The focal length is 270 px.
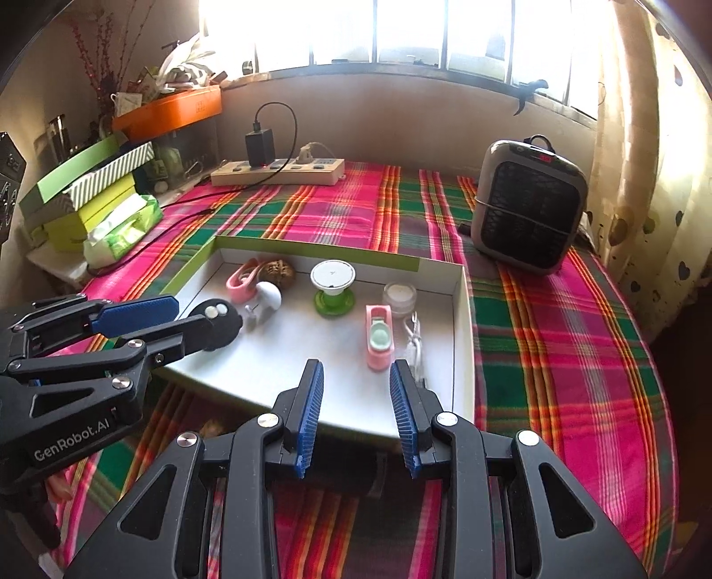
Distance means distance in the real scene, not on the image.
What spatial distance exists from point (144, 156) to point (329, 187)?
1.258 feet

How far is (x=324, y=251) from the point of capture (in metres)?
0.23

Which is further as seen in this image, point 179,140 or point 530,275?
point 179,140

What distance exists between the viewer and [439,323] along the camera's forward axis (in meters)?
0.21

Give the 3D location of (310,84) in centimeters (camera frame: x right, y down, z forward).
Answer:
(-9.3, -45.3, 44.6)

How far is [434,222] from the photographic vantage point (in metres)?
0.33

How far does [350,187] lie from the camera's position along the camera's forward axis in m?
0.41

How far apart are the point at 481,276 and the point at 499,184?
9.6 cm

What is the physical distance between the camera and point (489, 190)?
0.768ft

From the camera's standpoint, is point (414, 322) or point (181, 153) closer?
point (414, 322)

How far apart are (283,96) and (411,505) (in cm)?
68.8

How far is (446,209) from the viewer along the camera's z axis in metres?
0.37

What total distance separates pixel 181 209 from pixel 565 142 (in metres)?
0.77

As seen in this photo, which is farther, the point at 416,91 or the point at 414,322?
the point at 416,91

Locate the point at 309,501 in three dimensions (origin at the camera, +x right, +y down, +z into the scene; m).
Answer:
(-0.026, 0.115, 0.123)

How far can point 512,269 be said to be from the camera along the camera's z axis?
10.54 inches

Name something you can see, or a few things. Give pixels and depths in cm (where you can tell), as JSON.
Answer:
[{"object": "pink-and-mint holder", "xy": [379, 339], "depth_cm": 17.6}, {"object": "white cable", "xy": [414, 345]}, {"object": "orange tray", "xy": [169, 111], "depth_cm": 34.8}]

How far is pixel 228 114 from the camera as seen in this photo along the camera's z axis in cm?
50.2
